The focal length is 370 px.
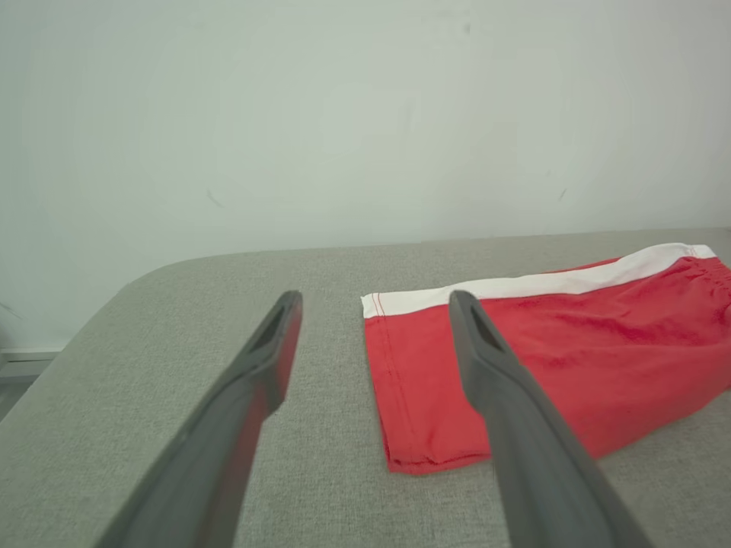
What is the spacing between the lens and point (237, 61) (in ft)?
1.602

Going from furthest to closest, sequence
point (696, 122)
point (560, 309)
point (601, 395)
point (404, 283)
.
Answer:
point (696, 122)
point (404, 283)
point (560, 309)
point (601, 395)

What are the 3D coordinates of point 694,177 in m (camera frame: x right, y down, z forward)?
(0.556, -0.163, 0.598)

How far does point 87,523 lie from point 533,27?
66.8cm

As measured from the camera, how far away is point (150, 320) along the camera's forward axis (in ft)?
1.201

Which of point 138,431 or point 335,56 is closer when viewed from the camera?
point 138,431

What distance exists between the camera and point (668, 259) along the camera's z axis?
1.003 feet

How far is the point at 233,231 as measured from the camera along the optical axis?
0.615 meters

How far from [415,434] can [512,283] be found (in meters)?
0.170

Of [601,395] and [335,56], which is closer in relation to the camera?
[601,395]

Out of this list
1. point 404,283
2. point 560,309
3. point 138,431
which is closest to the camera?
point 138,431

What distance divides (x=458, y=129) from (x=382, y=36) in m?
0.166

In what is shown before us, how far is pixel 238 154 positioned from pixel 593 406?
53.4cm

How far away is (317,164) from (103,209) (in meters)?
0.355

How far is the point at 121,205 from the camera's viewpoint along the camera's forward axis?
586 mm

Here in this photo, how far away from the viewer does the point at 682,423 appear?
227 millimetres

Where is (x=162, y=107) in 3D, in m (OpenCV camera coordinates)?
(-0.288, -0.236, 0.514)

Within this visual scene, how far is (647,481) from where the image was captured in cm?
20.3

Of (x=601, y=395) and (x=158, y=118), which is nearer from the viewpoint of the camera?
(x=601, y=395)

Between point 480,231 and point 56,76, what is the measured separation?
2.196ft

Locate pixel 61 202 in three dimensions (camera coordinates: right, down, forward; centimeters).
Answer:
(-48.6, -11.5, 58.0)

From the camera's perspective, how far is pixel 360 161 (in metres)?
0.564

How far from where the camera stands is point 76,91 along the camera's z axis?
499 mm
